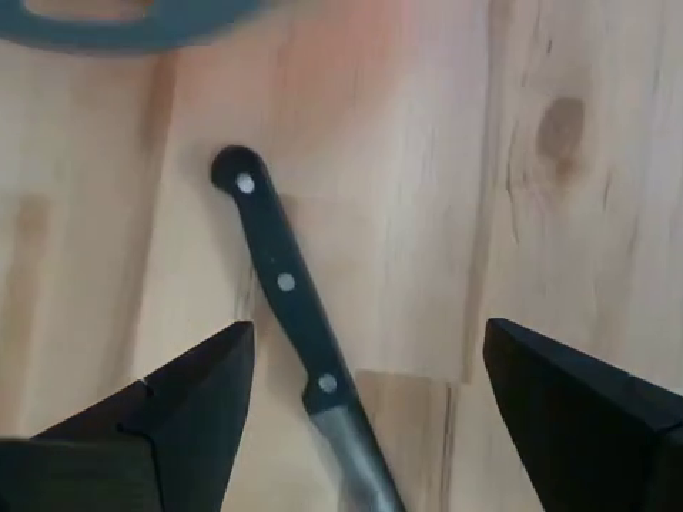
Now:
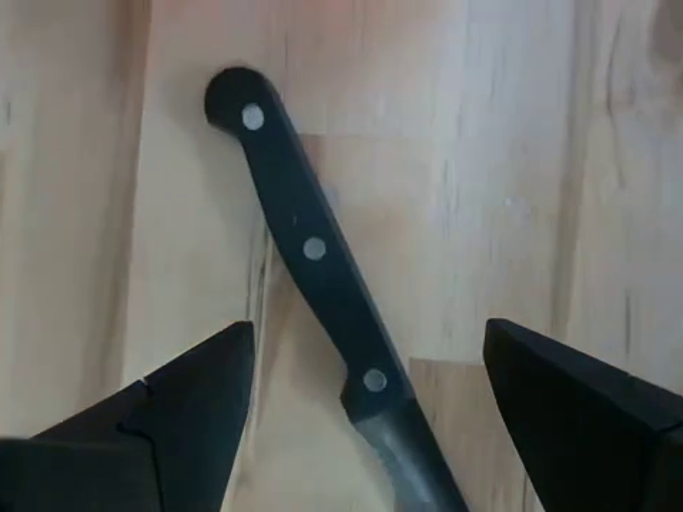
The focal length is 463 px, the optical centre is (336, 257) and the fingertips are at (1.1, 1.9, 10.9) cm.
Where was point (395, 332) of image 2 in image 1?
[345, 348]
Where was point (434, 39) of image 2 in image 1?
[388, 134]
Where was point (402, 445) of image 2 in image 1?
[349, 433]
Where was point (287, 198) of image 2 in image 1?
[268, 243]
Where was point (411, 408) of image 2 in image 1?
[355, 406]
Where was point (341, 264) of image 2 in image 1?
[306, 294]
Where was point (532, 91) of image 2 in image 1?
[458, 175]
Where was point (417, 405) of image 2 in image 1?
[359, 404]
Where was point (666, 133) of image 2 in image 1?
[549, 206]
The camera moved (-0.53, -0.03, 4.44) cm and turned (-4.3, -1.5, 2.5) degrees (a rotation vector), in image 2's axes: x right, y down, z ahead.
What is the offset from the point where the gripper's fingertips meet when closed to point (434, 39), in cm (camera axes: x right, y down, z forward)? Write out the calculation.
In image 1: (388, 134)
Lens distortion: small
With the camera's turn undone = (388, 134) rotated by (4.3, 1.5, -2.5) degrees = (395, 93)
Disparity in y = 93 − 39 = 54 px
Pixels from centre = 93 − 257 = -164 px
Depth = (focal length × move down − pixels from centre × move ahead) / disparity = (463 × (-0.03) − (-164) × 4.44) / 54 = (-13.89 − (-728.16)) / 54 = 714.27 / 54 = 13.2 cm
Right of the camera = (x − centre x) × depth / focal length = (434 − 336) × 13.2 / 463 = 2.8 cm
Down from the camera = (y − centre y) × depth / focal length = (39 − 257) × 13.2 / 463 = -6.2 cm
Offset = (right, down, depth) − fingertips = (2.8, -6.2, 13.2) − (1.1, 1.9, 10.9) = (1.7, -8.1, 2.3) cm
If I closed now, would that point be between the fingertips? no
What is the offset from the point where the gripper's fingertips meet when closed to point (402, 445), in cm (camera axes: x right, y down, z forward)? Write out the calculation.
In image 1: (349, 433)
Lens distortion: small
With the camera's turn undone = (349, 433) rotated by (4.3, 1.5, -2.5) degrees = (367, 393)
Disparity in y = 393 − 445 = -52 px
Pixels from centre = 393 − 257 = 136 px
Depth = (focal length × move down − pixels from centre × move ahead) / disparity = (463 × (-0.03) − 136 × 4.44) / (-52) = (-13.89 − 603.84) / (-52) = -617.73 / (-52) = 11.9 cm
Right of the camera = (x − centre x) × depth / focal length = (402 − 336) × 11.9 / 463 = 1.7 cm
Down from the camera = (y − centre y) × depth / focal length = (445 − 257) × 11.9 / 463 = 4.8 cm
Offset = (right, down, depth) − fingertips = (1.7, 4.8, 11.9) − (1.1, 1.9, 10.9) = (0.6, 2.9, 1.0) cm
If I closed now, would that point be between the fingertips? no
